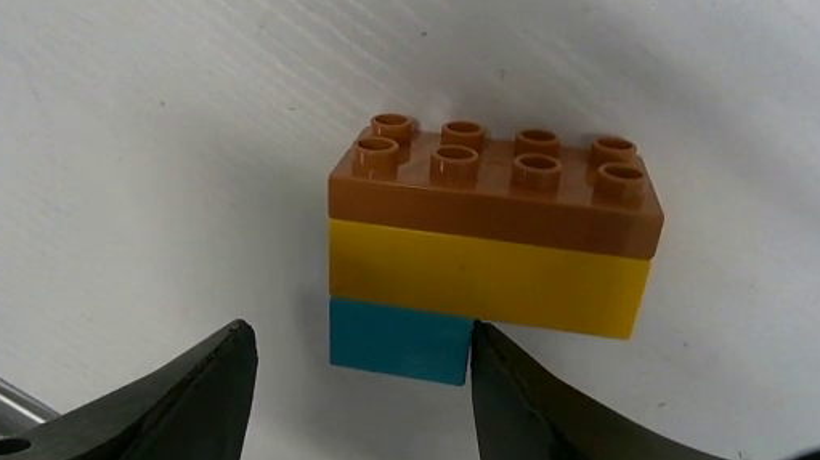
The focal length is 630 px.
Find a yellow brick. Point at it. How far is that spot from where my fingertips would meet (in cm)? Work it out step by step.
Where the fingertips would meet: pixel (362, 335), depth ≈ 14.9 cm
Yellow brick: pixel (482, 279), depth ≈ 12.5 cm
Forward = object depth - fingertip depth = 12.5 - 14.9 = -2.4 cm
Right of the fingertips ≈ 2.5 cm
Down from the fingertips ≈ -1.4 cm
Total distance = √(forward² + right² + down²) = √((-2.4)² + 2.5² + (-1.4)²) = 3.7 cm
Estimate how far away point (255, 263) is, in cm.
17.6
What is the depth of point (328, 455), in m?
0.210
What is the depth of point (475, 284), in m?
0.126
